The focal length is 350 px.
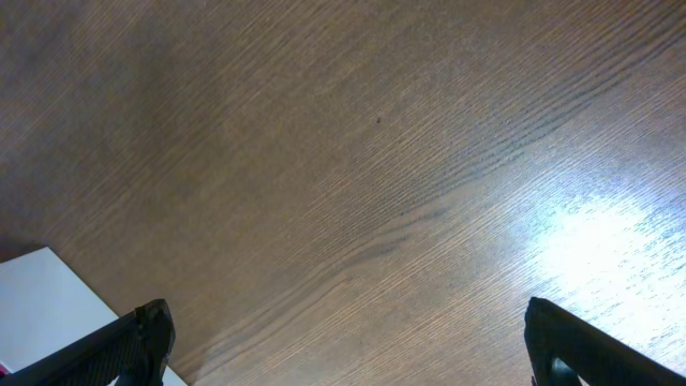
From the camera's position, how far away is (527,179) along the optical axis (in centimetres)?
27.6

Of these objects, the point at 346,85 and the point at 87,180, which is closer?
the point at 346,85

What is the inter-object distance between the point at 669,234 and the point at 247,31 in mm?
372

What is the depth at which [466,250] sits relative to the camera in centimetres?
29.0

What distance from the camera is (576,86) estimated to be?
0.855 ft

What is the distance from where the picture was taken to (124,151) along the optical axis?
0.297 meters

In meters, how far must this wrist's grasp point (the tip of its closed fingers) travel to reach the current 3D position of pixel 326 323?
0.232

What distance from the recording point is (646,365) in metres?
0.062

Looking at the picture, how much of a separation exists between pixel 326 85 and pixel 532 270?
22.8cm

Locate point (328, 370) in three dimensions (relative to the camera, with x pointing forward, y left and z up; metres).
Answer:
(0.320, 0.010, -0.165)

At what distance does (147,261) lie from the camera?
31.4 centimetres

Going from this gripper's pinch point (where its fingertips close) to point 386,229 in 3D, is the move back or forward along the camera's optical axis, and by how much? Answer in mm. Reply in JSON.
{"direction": "forward", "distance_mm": 197}

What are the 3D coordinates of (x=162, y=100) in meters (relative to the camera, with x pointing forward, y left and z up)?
(0.287, 0.147, 0.076)

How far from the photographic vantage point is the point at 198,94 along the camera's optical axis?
28.4 centimetres

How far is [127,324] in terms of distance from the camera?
77mm

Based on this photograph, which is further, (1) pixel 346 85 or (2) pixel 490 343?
(2) pixel 490 343

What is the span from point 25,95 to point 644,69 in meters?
0.497

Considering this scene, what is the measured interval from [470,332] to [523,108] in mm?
193

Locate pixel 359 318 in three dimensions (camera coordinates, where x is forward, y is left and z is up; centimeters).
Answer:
(30.8, -1.8, -11.3)

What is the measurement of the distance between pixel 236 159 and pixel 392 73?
0.145m

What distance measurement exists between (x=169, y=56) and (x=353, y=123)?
15.9 centimetres

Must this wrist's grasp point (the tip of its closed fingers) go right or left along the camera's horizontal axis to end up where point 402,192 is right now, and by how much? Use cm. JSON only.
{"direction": "right", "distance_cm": 5.1}

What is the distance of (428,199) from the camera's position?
285mm

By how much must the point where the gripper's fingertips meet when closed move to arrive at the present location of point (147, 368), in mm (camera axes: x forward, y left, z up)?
(-11, 47, -8)

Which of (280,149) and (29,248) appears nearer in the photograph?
(280,149)
